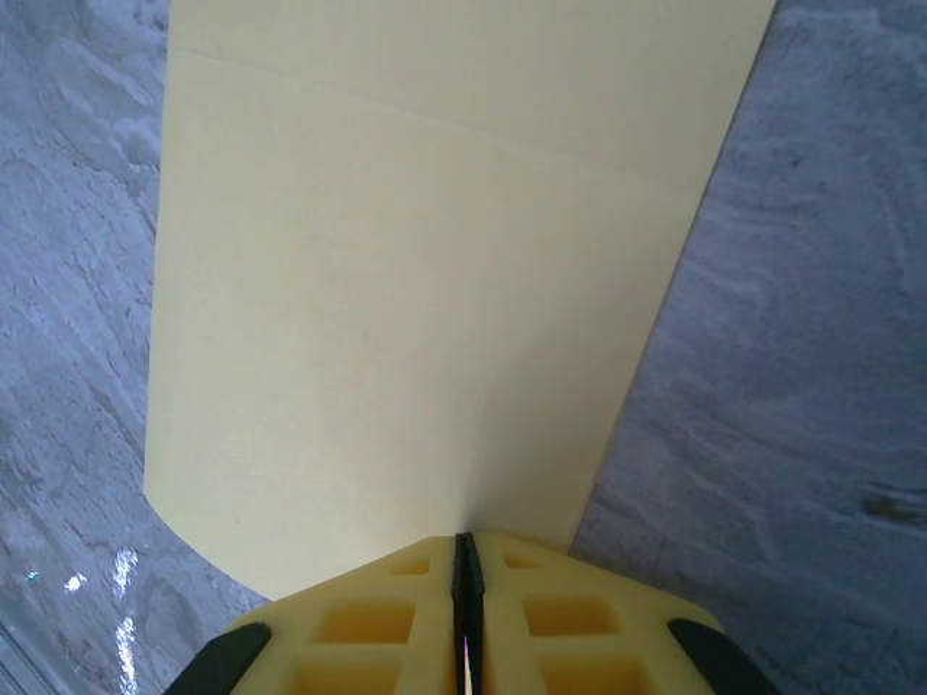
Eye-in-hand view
Tell me whether the marble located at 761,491 needs to go down or up in the image to reach the paper located at 429,201.
A. down B. up
B.
Which horizontal direction in the frame leads the paper located at 429,201 to the marble?
A. right B. left
A.
Does pushing the gripper 1.3 inches ahead make its fingertips undershoot the paper located at 429,201?
A. Yes B. No
B.
